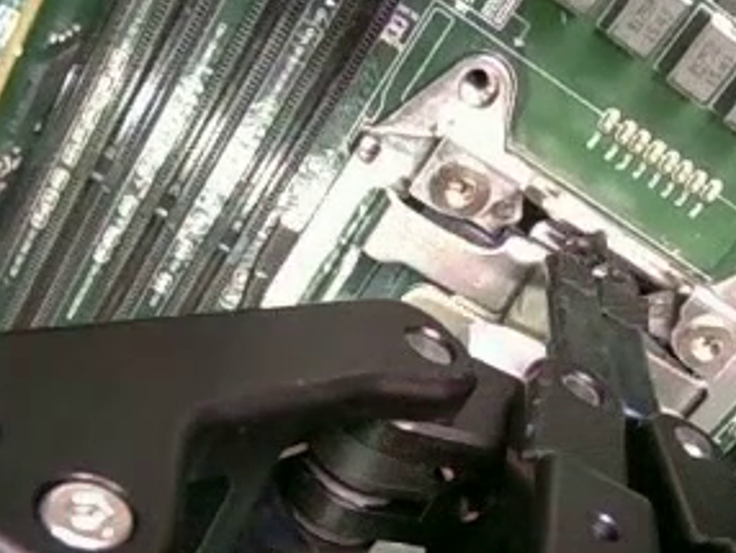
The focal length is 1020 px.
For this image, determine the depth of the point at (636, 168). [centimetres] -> 15.0 cm
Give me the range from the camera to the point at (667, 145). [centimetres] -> 14.8 cm
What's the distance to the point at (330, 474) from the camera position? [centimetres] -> 11.2 cm
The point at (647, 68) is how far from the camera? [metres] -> 0.144 m
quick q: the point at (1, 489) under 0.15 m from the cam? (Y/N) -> Y
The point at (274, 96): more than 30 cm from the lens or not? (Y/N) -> N
